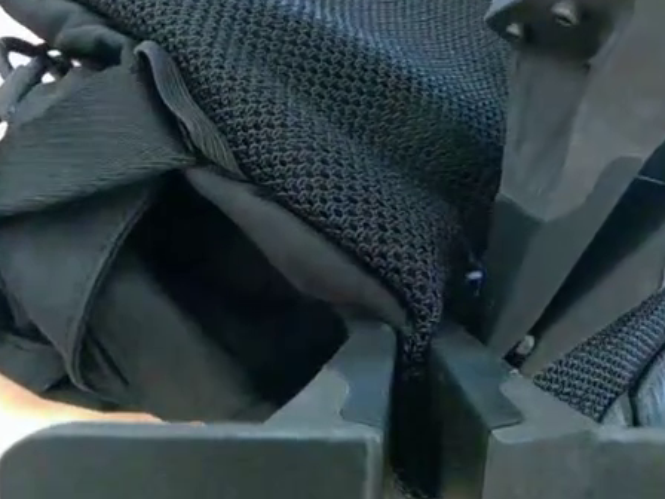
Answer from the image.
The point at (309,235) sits 4.4 in from the camera.
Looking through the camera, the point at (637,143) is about 3.4 in away.
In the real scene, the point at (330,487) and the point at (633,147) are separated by 3.3 in, point to point.
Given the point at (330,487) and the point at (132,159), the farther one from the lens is the point at (132,159).
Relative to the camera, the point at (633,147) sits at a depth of 3.4 in.
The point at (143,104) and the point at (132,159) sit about 0.6 in from each other.
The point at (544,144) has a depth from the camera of 3.6 in.
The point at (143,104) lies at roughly 4.9 in from the camera.
